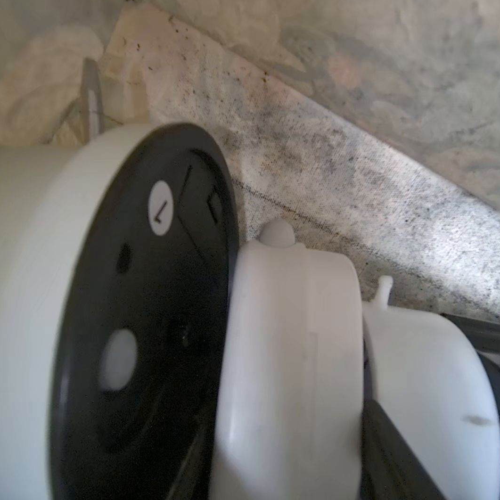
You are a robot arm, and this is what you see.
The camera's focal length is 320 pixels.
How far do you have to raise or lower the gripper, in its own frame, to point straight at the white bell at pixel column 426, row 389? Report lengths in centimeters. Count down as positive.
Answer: -1.1
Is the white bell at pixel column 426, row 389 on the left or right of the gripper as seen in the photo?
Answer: right
